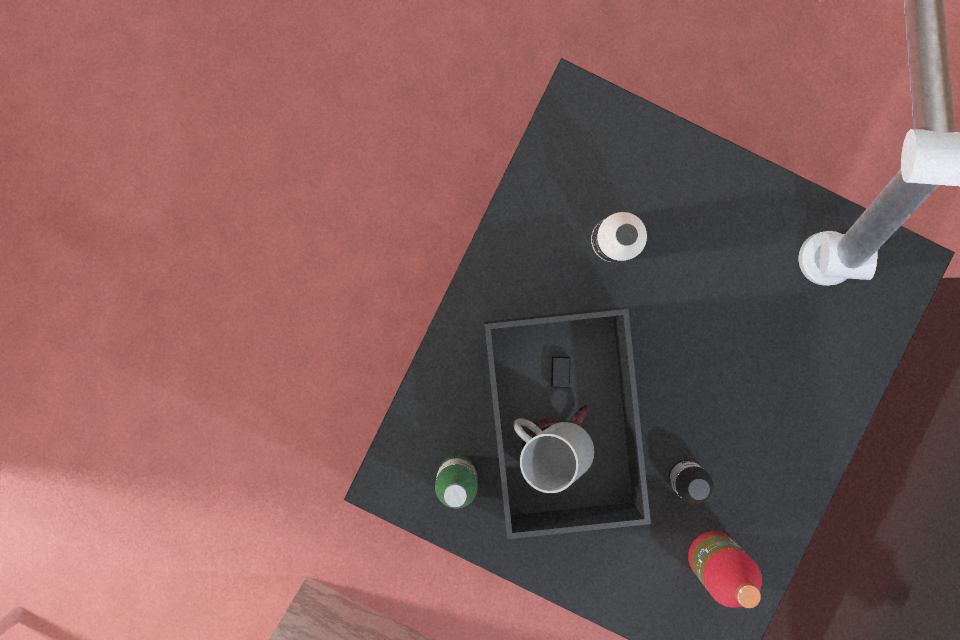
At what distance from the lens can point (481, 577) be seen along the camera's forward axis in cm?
291.2

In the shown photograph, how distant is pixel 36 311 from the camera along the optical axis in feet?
9.519

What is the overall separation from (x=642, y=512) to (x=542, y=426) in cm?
18.7

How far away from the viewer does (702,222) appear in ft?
7.494

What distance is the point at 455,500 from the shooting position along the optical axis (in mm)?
2061

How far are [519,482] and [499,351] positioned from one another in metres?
0.198

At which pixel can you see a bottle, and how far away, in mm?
[619,237], 2083 mm

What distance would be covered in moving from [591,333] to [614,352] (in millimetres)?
45

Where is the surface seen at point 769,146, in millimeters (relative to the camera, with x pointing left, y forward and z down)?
(-548, 2896, -328)

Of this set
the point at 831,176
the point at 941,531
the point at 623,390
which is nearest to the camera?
the point at 941,531

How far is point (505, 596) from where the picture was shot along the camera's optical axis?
9.556ft

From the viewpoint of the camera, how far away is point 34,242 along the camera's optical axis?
2899 millimetres

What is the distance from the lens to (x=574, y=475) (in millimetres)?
2090

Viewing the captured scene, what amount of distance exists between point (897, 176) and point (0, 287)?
5.816 ft

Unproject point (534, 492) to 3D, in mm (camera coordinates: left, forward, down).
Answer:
(-81, 2289, 258)

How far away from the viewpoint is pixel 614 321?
89.44 inches

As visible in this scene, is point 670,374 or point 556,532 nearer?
point 556,532

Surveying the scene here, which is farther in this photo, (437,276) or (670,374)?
(437,276)
